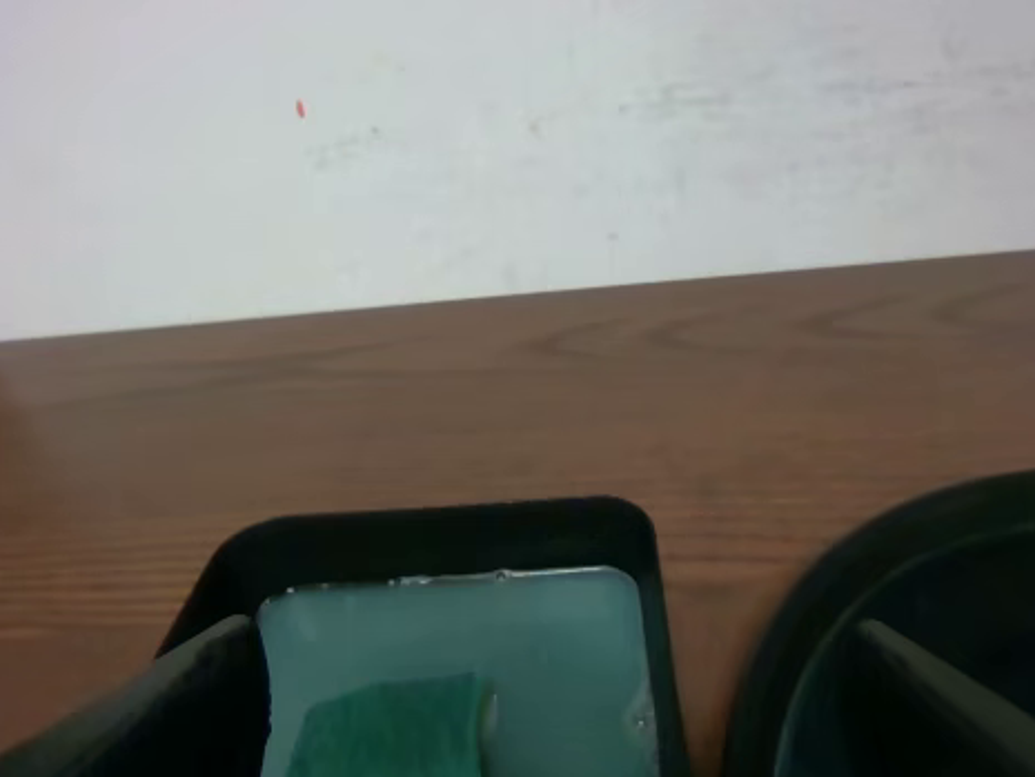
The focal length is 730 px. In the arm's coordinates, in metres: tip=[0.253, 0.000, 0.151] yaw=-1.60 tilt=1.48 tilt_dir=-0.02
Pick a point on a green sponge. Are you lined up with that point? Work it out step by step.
Green sponge: pixel (386, 744)
Where the gripper would land if it went straight down: below the picture
Gap right in the picture ≈ -0.067 m
Gap up in the picture ≈ 0.079 m
Picture right, in the arm's axes = (cos(yaw), sin(yaw)) = (cos(-1.60), sin(-1.60)) = (-0.029, -1.000)
Picture up, in the arm's axes = (-sin(yaw), cos(yaw)) = (1.000, -0.029)
Move = gap right × picture right + gap up × picture up = -0.067 × (-0.029, -1.000) + 0.079 × (1.000, -0.029) = (0.081, 0.065) m
Target = tip + move = (0.253, 0.000) + (0.081, 0.065) = (0.334, 0.065) m
Distance to move = √(0.081² + 0.065²) = 0.104 m
Lined up (within 0.02 m)? 0.104 ≥ 0.02, so no
